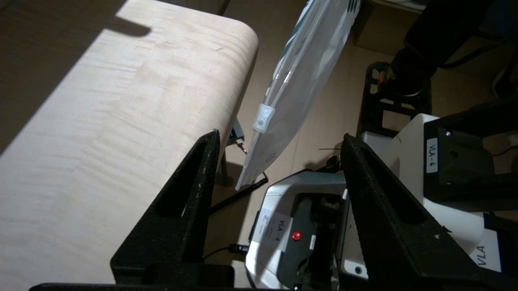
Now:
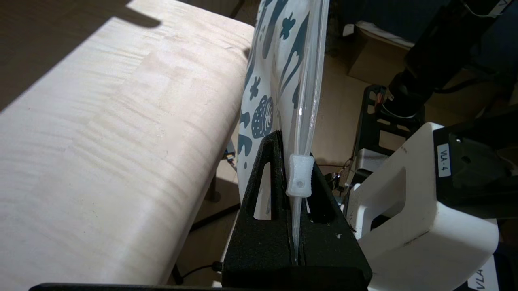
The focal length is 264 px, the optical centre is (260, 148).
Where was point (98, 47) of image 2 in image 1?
[93, 64]
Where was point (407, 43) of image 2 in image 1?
[417, 5]
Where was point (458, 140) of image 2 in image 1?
[448, 133]
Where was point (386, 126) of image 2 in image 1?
[390, 105]
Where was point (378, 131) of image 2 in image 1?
[382, 112]
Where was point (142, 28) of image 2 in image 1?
[133, 38]
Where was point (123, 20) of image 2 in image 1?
[114, 31]
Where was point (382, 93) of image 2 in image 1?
[385, 71]
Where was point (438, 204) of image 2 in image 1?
[424, 200]
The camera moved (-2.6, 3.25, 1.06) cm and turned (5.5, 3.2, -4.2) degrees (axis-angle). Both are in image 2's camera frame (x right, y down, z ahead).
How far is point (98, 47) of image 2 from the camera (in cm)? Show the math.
In image 1: (93, 64)
Lens distortion: small
With the camera's turn undone = (93, 64) rotated by (-5.5, -3.2, 4.2) degrees = (83, 76)
Disparity in y = 76 - 47 = 29 px
Pixels from centre = 76 - 148 = -72 px
Depth = (focal length * move down - pixels from centre * move ahead) / disparity = (264 * 3.25 - (-72) * 1.06) / 29 = (858 - (-76.32)) / 29 = 934.32 / 29 = 32.2 cm
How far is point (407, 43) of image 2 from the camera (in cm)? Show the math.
In image 1: (417, 5)
Lens distortion: small
With the camera's turn undone = (417, 5) rotated by (-5.5, -3.2, 4.2) degrees = (400, 50)
Disparity in x = 400 - 407 = -7 px, too small to triangulate
Estimated depth: about 123.7 cm
